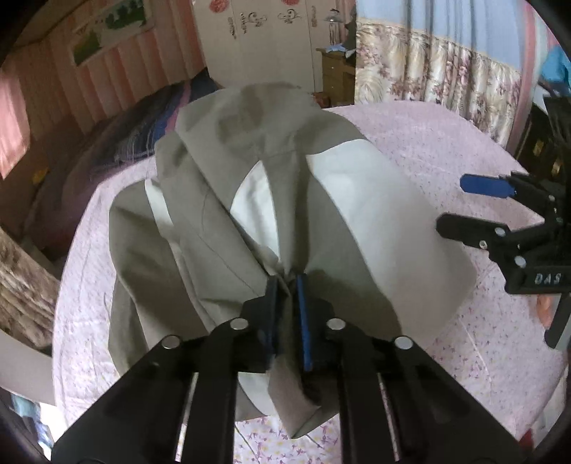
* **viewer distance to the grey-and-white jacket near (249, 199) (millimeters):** 142
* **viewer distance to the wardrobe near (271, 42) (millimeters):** 1759
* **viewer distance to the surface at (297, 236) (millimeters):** 135
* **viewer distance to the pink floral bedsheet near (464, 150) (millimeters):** 316
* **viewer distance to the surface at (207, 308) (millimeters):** 131
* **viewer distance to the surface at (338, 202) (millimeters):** 147
